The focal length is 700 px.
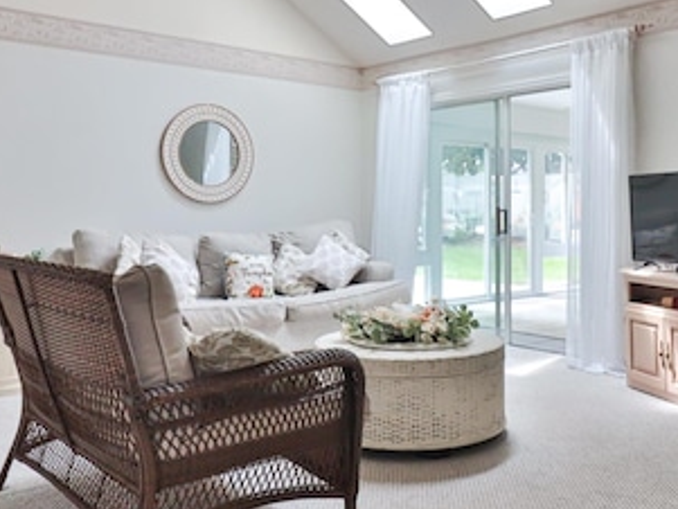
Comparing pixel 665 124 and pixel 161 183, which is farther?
pixel 161 183

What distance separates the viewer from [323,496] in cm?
249

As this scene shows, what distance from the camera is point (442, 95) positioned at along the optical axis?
6290 millimetres

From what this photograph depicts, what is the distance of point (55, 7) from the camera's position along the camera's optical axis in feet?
17.4

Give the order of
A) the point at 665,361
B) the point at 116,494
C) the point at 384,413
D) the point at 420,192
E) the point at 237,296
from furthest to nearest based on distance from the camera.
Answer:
the point at 420,192, the point at 237,296, the point at 665,361, the point at 384,413, the point at 116,494

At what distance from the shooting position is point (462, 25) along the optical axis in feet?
18.8

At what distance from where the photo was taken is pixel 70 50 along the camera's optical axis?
540cm

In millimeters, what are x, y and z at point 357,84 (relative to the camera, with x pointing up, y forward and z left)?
(1749, 7062, -202)

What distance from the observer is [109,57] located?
5.56m

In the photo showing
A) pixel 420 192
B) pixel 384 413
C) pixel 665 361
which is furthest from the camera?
pixel 420 192

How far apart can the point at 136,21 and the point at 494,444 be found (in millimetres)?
4299

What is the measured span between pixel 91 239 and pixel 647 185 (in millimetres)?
3767

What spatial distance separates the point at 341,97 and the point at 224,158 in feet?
4.82

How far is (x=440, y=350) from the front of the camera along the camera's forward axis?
3.41 m

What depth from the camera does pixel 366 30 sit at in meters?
6.39

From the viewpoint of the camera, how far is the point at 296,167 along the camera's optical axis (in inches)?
262

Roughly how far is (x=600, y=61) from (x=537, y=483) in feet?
10.5

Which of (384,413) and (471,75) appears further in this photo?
(471,75)

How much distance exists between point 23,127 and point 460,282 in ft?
12.5

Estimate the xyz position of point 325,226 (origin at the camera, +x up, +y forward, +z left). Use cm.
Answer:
(26, 628, 10)

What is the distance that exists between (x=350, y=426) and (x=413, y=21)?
15.7 ft

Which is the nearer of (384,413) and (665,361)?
(384,413)

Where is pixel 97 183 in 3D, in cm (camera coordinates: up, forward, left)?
(56, 554, 181)
